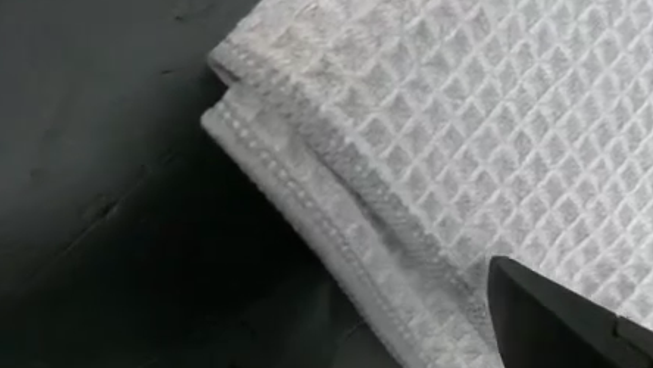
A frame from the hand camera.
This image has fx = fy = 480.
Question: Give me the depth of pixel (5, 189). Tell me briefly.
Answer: Roughly 9.2 cm.

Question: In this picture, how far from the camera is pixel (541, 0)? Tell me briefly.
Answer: Roughly 11.2 cm.

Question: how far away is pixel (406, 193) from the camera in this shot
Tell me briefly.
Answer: Pixel (406, 193) sits about 10.4 cm away.

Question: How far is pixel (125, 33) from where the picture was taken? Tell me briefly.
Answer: Depth: 9.4 cm.

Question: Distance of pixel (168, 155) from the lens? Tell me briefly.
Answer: Somewhere near 9.8 cm.

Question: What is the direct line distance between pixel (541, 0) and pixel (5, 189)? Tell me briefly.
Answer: Close to 12.2 cm.

